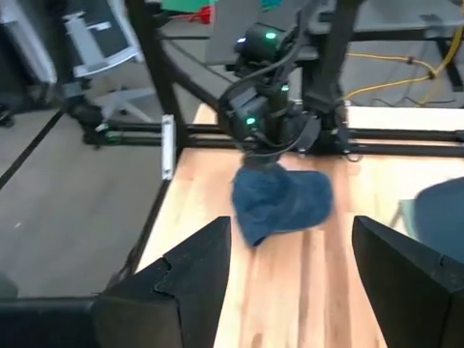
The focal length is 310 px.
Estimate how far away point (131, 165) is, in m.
2.021
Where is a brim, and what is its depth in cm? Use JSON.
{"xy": [452, 231], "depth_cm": 41.5}
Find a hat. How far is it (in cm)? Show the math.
Pixel: (281, 197)
Edges: (234, 211), (329, 180)
Size in the image = √((329 − 234)² + (211 − 180)²) = 100 px
Real size ≈ 21.8 cm
Distance from the camera = focal length × real size ÷ size in the image = 310 × 21.8 ÷ 100 = 67.6 cm
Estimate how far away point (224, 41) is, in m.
1.058
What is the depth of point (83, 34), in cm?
169.4
